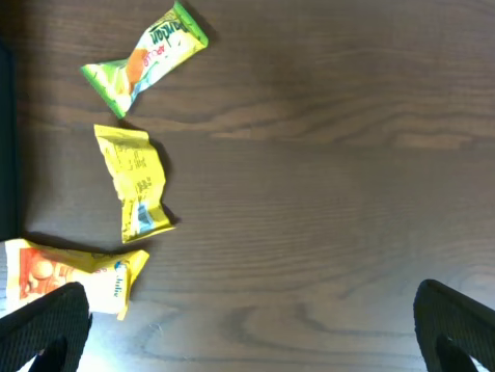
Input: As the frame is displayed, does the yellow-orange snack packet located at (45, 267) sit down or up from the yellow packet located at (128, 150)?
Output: Down.
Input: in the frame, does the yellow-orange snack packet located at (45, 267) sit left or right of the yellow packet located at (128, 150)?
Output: Left.
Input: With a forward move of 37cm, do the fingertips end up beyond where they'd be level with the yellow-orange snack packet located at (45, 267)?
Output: Yep.
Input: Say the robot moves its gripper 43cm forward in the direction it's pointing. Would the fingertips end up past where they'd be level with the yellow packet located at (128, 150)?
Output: Yep.
